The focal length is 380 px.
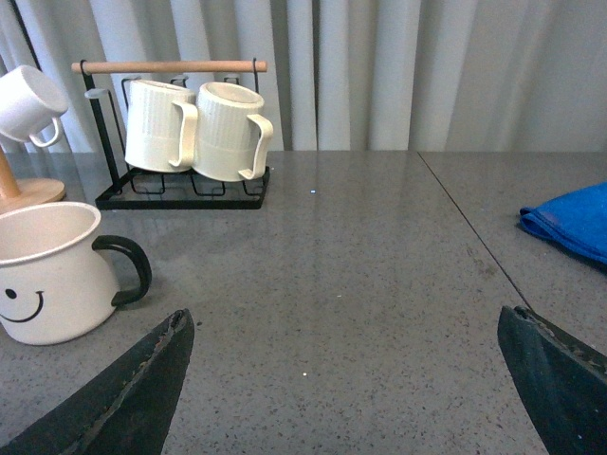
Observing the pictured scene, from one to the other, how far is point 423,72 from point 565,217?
381mm

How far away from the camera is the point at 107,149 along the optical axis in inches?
20.93

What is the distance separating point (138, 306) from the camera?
13.51 inches

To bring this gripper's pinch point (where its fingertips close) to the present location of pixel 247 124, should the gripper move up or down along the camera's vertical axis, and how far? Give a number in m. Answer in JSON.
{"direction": "up", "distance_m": 0.146}

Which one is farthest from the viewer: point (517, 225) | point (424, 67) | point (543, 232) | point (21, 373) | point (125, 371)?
point (424, 67)

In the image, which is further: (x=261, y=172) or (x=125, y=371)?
(x=261, y=172)

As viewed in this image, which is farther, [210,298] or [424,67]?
[424,67]

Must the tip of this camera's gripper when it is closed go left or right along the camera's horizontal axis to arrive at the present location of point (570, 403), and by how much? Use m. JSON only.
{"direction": "right", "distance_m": 0.047}

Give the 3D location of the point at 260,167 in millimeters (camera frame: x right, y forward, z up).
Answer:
(-52, 454, 78)

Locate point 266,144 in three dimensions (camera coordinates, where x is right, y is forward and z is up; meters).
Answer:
(-0.044, 0.435, 0.101)

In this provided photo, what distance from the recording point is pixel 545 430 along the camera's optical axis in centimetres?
8.4

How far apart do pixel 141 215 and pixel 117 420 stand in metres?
0.477

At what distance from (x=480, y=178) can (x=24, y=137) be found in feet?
2.154

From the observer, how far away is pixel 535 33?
638 millimetres

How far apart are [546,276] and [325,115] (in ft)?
1.531

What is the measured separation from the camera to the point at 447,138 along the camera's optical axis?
74.2 cm

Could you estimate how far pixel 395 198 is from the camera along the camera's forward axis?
0.538 m

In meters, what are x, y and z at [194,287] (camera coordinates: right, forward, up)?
(-0.106, 0.367, -0.054)

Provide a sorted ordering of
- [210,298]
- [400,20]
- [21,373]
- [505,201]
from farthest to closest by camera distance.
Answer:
[400,20] → [505,201] → [210,298] → [21,373]

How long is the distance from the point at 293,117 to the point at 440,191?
0.317 metres

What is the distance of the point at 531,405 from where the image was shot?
3.44 inches

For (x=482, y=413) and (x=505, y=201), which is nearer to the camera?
(x=482, y=413)

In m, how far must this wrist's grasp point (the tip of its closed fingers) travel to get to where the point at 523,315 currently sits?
0.046

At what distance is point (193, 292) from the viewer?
1.179ft

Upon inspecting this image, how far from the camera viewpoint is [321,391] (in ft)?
0.865

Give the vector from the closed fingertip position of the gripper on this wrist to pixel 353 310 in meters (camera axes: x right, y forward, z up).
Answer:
(0.036, 0.235, -0.047)

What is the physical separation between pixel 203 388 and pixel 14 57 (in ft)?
2.311
